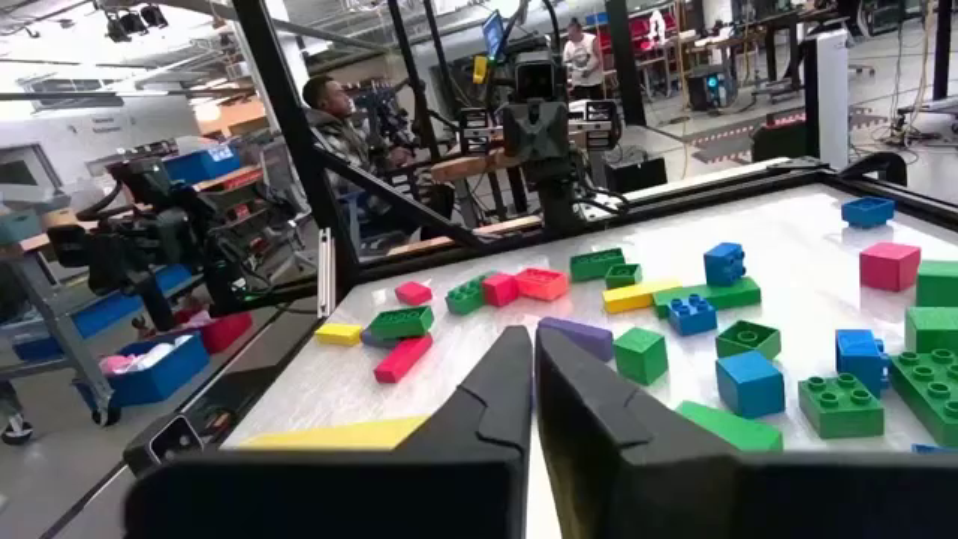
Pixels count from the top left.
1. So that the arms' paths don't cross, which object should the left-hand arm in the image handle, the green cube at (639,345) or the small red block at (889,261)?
The green cube.
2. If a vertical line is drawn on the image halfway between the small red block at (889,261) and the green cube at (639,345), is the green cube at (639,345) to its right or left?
Left.
